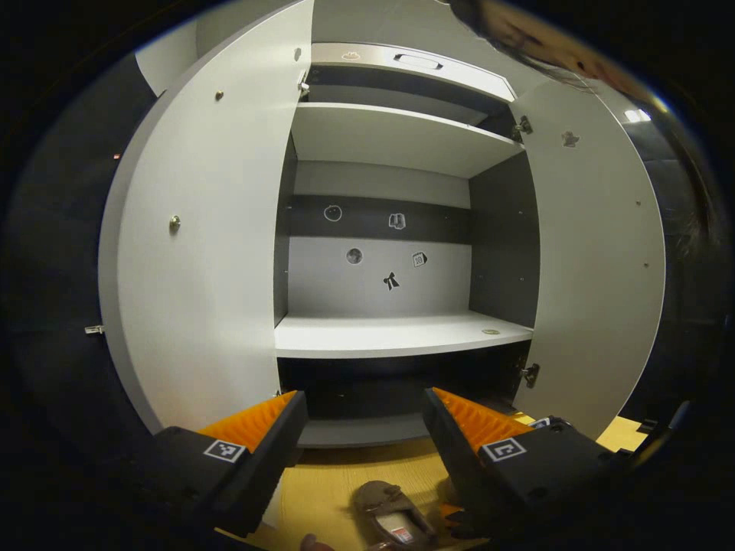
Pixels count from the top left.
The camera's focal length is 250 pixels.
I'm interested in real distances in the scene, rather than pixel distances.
Euclidean distance the spot at column 288, row 209 to the spot at column 202, row 360 = 475 mm.
farthest of the spot at column 507, row 311 and the spot at column 374, row 308 = The spot at column 374, row 308.
closest between the spot at column 379, row 304 and the spot at column 377, row 414 = The spot at column 377, row 414.
distance from camera to the spot at column 202, row 360 = 118 mm.
depth at the spot at column 288, row 209 = 524 mm.
the spot at column 527, row 138 camera distance = 369 mm.
real distance the spot at column 507, row 311 to the spot at column 374, row 308 = 331 mm.
